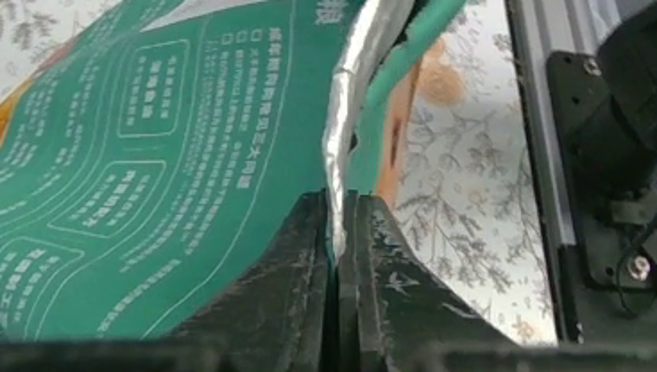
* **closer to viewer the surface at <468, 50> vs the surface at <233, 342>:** the surface at <233, 342>
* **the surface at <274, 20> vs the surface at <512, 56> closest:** the surface at <274, 20>
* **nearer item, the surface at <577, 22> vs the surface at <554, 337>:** the surface at <554, 337>
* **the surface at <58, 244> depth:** 22cm
